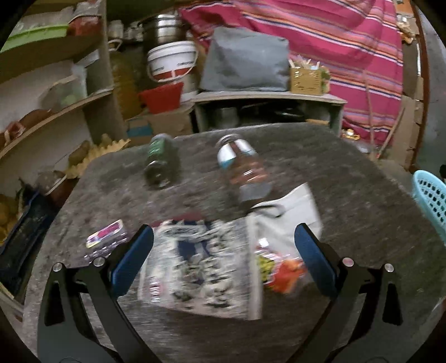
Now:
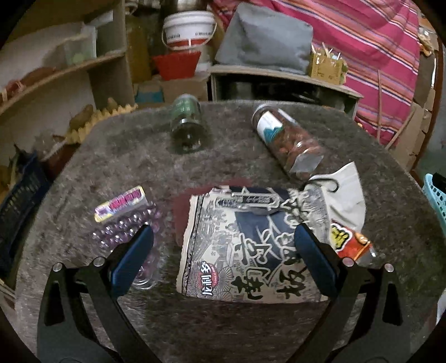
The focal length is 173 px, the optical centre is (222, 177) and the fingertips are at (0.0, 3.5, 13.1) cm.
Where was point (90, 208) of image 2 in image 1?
[84, 237]
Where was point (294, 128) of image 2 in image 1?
[247, 157]
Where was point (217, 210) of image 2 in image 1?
[163, 239]
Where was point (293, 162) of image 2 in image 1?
[239, 192]
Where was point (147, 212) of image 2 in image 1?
[122, 240]
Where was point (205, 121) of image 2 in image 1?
[178, 157]
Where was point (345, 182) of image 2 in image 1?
[296, 204]
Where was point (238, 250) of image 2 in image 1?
[175, 270]
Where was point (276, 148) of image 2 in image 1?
[229, 180]
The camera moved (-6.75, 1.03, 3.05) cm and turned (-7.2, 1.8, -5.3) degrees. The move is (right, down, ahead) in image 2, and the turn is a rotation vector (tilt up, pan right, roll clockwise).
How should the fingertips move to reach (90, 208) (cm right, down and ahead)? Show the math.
Match in image 1: (84, 237)
Lens distortion: too large to triangulate
Depth by eye ≈ 17.1 cm
Right of the camera ≈ -17.1 cm
Down from the camera ≈ 3.9 cm
Offset = (right, down, depth) - fingertips = (-17.1, 3.9, 17.1) - (0.0, 3.5, 13.1) = (-17.1, 0.4, 4.0) cm
Between the fingers? no
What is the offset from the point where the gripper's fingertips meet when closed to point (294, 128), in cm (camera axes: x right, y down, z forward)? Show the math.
Match in image 1: (247, 157)
Lens distortion: too large to triangulate
Depth by eye ≈ 21.2 cm
Right of the camera ≈ 9.7 cm
Down from the camera ≈ -6.7 cm
Offset = (right, down, depth) - fingertips = (9.7, -6.7, 21.2) - (0.0, 3.5, 13.1) = (9.7, -10.2, 8.1) cm
Between the fingers? no
